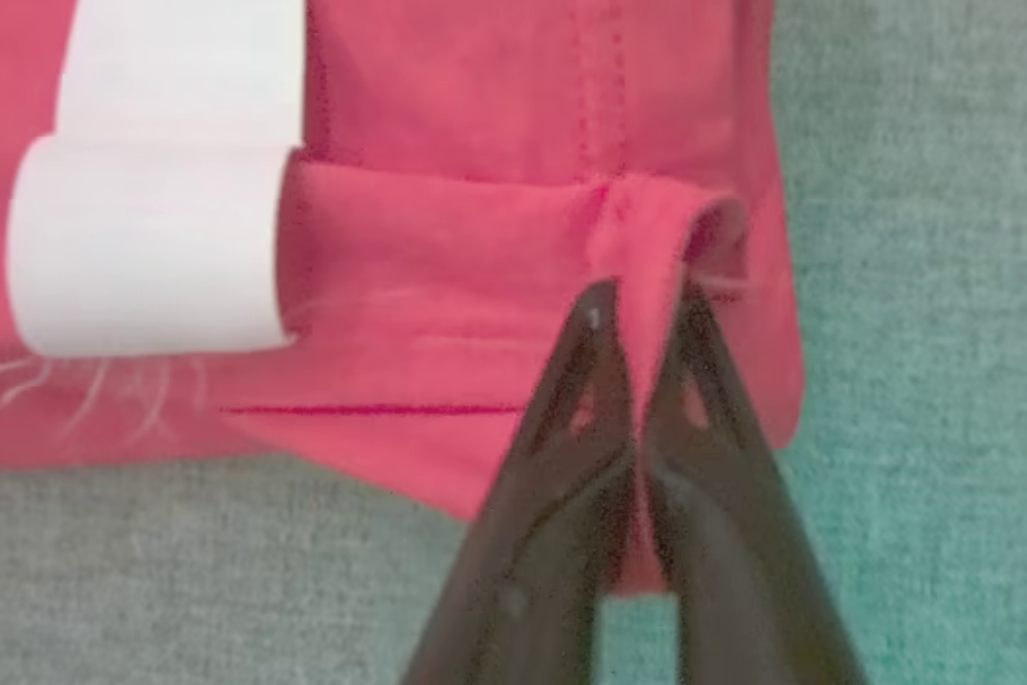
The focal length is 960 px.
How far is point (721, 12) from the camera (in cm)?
10.1
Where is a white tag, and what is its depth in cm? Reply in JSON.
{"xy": [143, 203], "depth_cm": 9.5}
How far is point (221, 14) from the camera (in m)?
0.11
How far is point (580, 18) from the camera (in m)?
0.10
